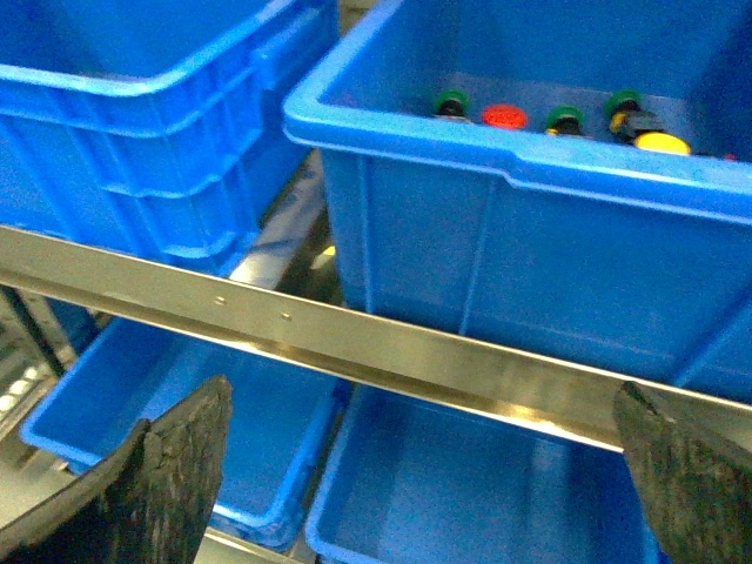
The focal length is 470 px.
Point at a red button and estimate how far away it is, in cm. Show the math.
Location: (502, 116)
Endpoints: (482, 116), (526, 116)
Size in pixels = 526 - 482 = 44 px
True size ~ 5.0 cm
Depth = focal length * true size / size in pixels = 470 * 5.0 / 44 = 53.4 cm
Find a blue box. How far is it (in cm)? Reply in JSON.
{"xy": [599, 253], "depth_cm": 23.2}
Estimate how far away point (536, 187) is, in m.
0.197
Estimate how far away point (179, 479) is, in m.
0.079
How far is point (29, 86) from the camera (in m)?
0.278
